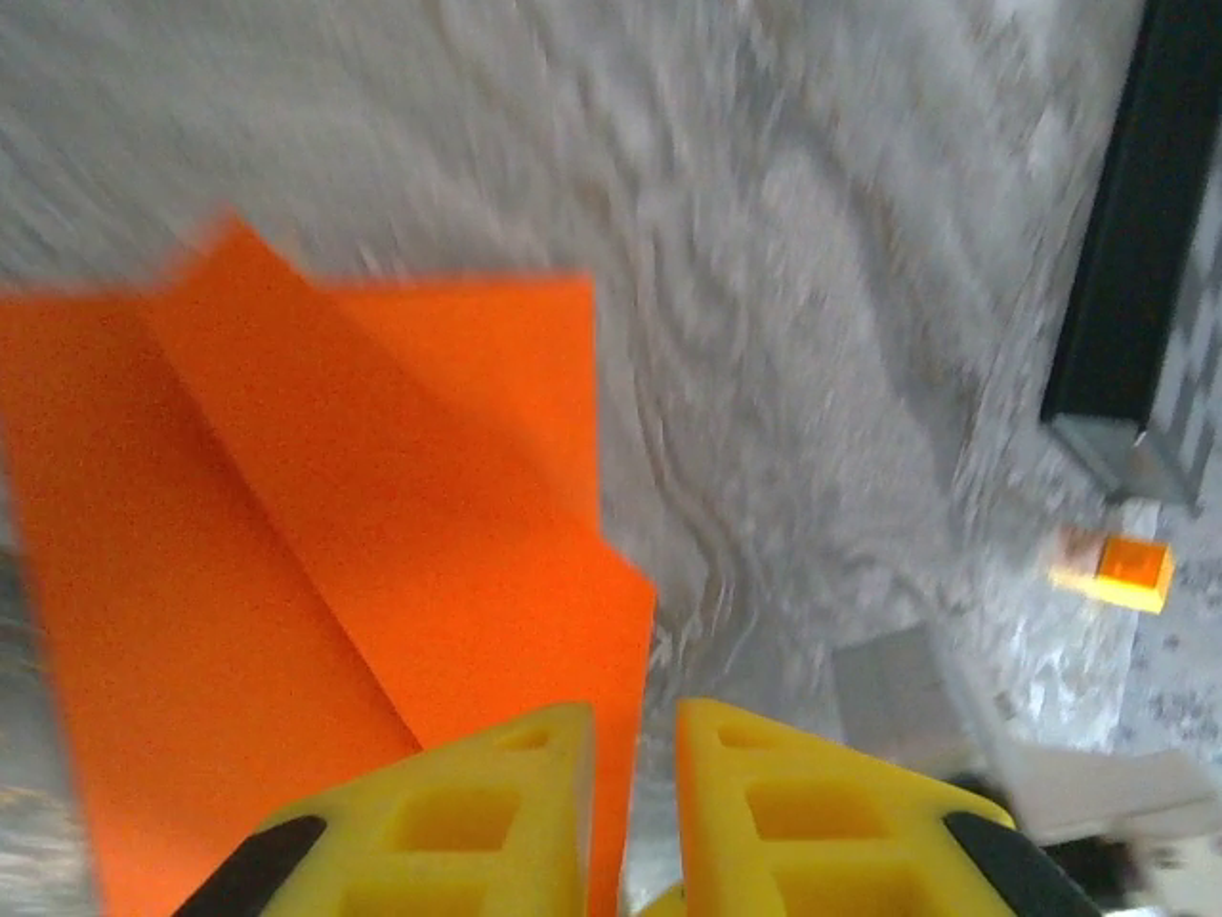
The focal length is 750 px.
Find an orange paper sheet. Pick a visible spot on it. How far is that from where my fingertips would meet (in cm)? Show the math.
Where the fingertips would meet: pixel (630, 741), depth ≈ 9.3 cm
Orange paper sheet: pixel (405, 430), depth ≈ 13.0 cm
Forward = object depth − fingertip depth = 13.0 − 9.3 = 3.7 cm
Right of the fingertips ≈ -3.9 cm
Down from the fingertips ≈ -4.0 cm
Straight-line distance = √(forward² + right² + down²) = √(3.7² + (-3.9)² + (-4.0)²) = 6.7 cm
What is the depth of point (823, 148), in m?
0.204
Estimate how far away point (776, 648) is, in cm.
22.5
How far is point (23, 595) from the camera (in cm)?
9.7
